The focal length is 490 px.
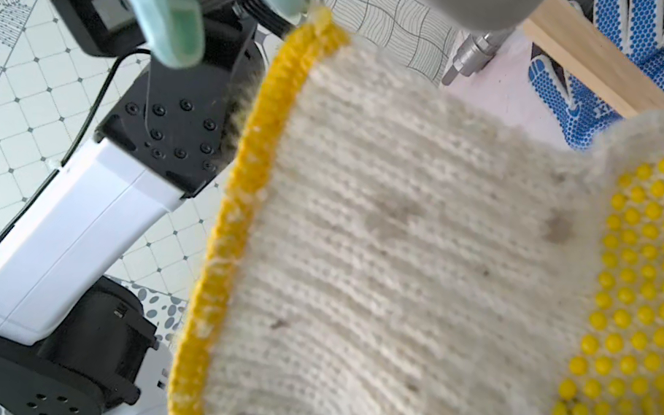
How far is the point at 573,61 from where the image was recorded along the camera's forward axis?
0.274 m

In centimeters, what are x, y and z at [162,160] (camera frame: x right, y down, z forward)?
(-8.3, -2.3, 26.5)

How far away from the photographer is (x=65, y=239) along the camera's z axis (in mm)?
307

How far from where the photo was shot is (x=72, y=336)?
379mm

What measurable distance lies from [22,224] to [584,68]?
337 millimetres

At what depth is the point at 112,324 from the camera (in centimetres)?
40.7

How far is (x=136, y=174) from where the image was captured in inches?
10.79

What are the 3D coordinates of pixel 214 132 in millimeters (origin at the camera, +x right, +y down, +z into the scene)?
(-54, -34, 251)

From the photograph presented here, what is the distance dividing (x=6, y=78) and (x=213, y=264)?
2.614 ft

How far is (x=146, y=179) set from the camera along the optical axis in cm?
27.5

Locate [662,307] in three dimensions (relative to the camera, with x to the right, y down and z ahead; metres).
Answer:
(0.060, 0.017, 0.081)

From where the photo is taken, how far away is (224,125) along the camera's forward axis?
252 mm

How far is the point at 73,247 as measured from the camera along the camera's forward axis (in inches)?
12.18

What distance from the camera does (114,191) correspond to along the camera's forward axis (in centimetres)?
28.2
